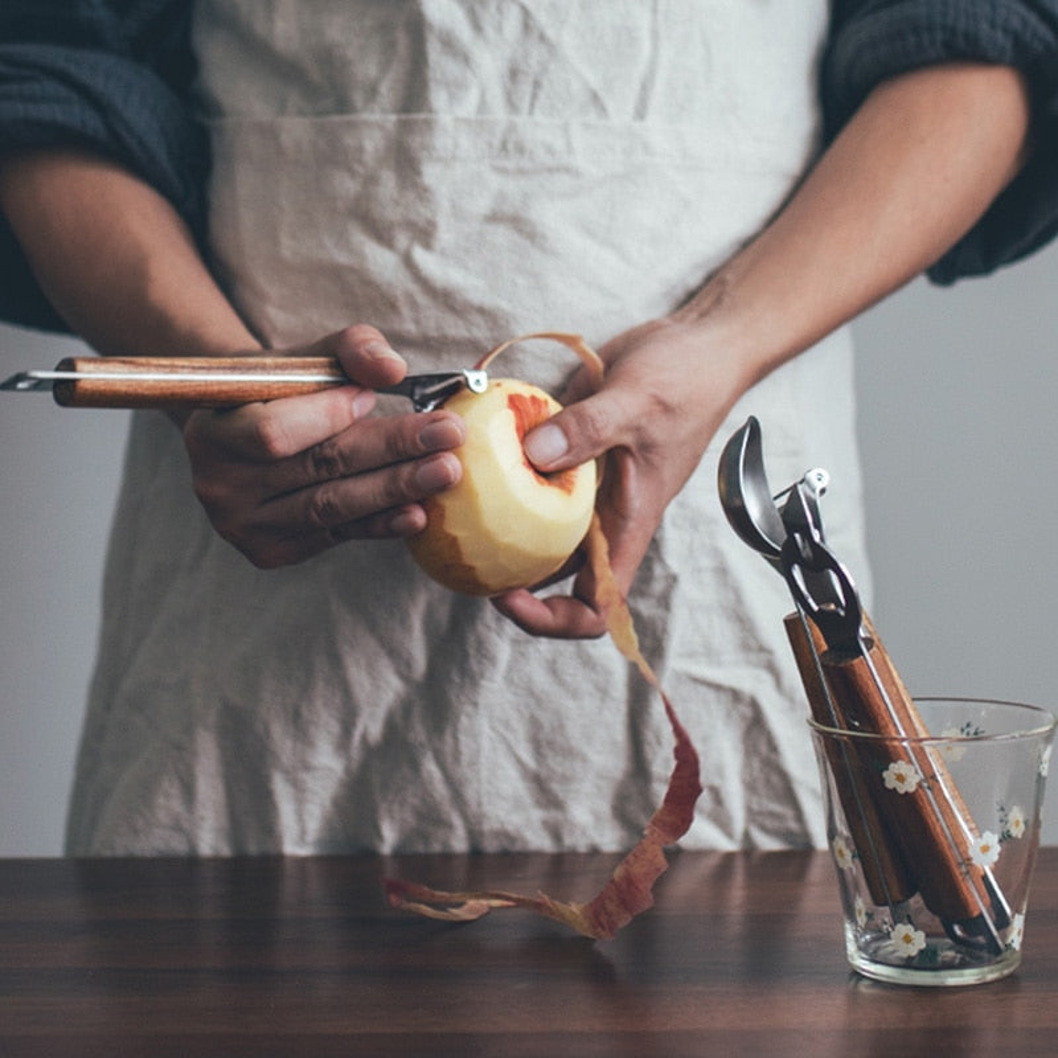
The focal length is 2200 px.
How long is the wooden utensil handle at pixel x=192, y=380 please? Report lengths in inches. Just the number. 4.1
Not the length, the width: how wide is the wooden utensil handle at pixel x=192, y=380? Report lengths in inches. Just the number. 0.7
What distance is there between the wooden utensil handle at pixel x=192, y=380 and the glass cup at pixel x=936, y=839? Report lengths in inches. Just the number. 12.1
